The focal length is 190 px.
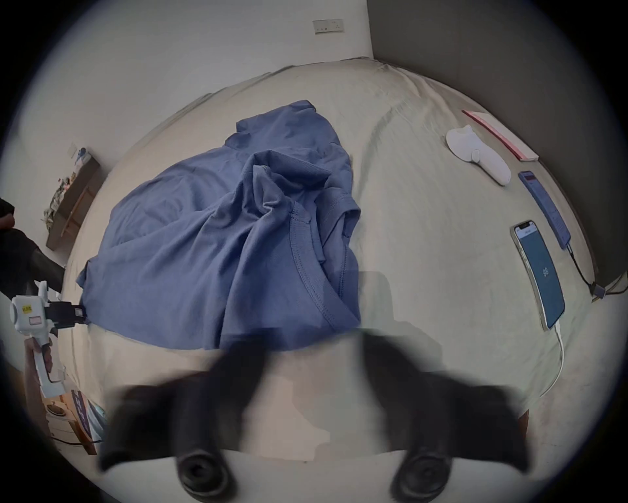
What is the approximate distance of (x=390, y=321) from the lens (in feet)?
0.463

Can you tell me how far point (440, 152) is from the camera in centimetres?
22.6

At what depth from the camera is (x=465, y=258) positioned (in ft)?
0.496

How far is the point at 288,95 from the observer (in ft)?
1.366

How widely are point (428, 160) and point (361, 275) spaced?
0.679 feet

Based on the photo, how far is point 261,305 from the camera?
129 millimetres

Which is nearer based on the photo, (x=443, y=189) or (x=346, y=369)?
(x=346, y=369)

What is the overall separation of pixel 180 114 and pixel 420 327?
1.345 metres

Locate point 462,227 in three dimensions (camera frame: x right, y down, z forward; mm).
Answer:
(170, -28, 167)

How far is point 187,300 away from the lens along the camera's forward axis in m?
0.149

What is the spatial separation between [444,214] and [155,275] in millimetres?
346

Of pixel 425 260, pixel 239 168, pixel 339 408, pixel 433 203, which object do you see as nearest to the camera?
pixel 339 408

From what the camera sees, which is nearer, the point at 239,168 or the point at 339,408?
the point at 339,408

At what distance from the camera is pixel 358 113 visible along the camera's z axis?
30.2cm

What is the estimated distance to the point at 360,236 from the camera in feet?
0.592

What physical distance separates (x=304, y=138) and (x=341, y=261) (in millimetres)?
219

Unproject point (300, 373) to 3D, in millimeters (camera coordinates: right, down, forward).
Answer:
(-11, 101, 132)

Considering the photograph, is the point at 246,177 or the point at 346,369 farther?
the point at 246,177

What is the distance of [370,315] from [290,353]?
0.075m

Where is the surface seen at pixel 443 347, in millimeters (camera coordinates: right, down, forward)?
(112, 83, 121)

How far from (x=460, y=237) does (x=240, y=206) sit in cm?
23.5

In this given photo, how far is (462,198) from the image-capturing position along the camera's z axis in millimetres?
183

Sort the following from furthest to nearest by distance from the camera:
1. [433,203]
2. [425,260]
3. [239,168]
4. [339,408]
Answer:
[239,168], [433,203], [425,260], [339,408]
